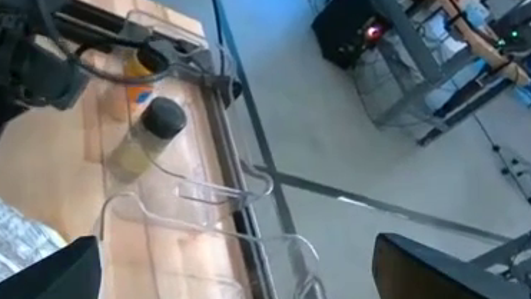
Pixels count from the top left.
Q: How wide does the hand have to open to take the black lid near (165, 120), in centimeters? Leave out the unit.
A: 4.0
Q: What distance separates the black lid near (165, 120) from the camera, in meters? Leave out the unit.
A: 0.491
